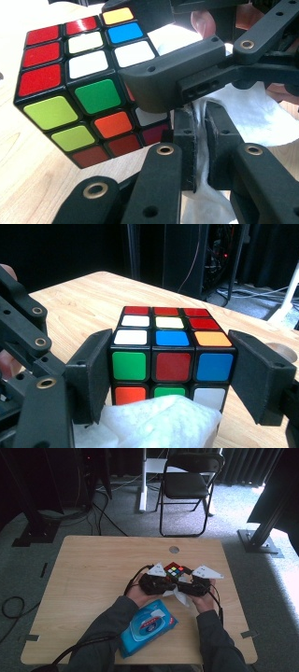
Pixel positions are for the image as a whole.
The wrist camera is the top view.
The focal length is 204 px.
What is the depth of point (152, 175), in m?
0.069
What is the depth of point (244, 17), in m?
0.123
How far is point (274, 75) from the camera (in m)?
0.068
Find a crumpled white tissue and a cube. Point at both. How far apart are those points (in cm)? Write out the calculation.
Crumpled white tissue: at (250, 116), depth ≈ 11.3 cm
Cube: at (83, 88), depth ≈ 6.5 cm
Difference in the image plane ≈ 7.2 cm
Depth difference = 11.3 - 6.5 = 4.8 cm
Distance = sqrt(difference in the image plane^2 + depth difference^2) = sqrt(7.2^2 + 4.8^2) = 8.7 cm
